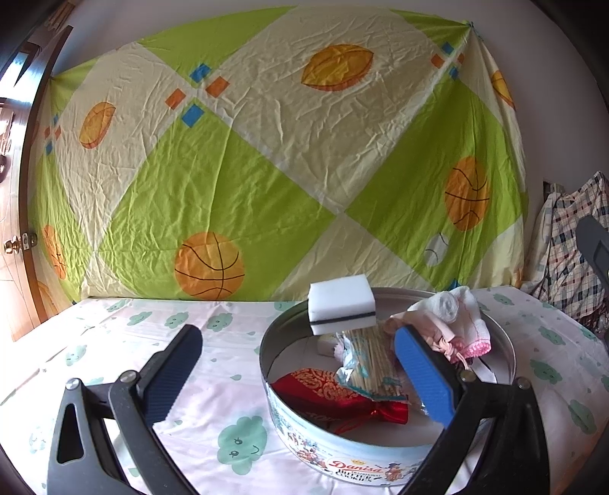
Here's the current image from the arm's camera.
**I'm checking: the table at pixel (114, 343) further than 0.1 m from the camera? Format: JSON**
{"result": true}

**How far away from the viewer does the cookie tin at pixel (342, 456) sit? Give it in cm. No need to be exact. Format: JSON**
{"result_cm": 10}

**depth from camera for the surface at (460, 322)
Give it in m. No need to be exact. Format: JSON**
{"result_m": 0.20}

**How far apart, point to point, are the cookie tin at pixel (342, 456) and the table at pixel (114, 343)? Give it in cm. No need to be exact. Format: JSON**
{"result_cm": 39}

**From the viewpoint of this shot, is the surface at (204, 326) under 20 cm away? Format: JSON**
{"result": false}

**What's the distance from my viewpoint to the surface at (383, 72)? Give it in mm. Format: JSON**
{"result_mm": 317}

